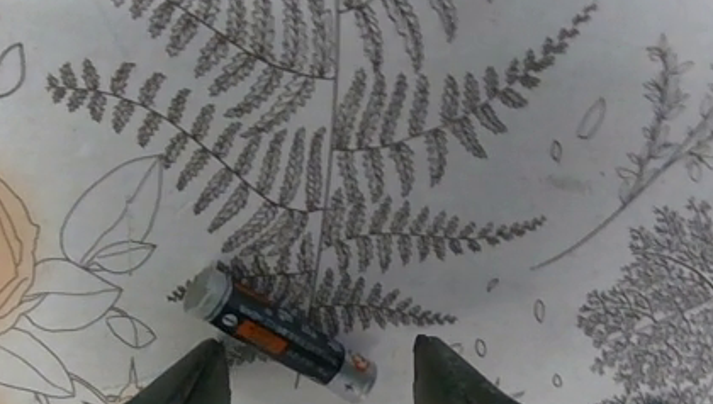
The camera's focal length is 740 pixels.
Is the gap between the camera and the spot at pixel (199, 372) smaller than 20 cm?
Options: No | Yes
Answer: Yes
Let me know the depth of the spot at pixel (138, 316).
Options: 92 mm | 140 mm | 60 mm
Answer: 140 mm
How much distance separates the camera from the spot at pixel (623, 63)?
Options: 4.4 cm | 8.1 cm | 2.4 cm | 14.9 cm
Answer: 14.9 cm
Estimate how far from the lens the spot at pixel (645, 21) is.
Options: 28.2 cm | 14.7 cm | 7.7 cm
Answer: 14.7 cm
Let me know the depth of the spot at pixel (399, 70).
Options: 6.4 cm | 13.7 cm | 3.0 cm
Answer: 13.7 cm
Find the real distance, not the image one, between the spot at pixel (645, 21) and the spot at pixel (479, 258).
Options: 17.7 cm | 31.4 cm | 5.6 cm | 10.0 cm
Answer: 5.6 cm
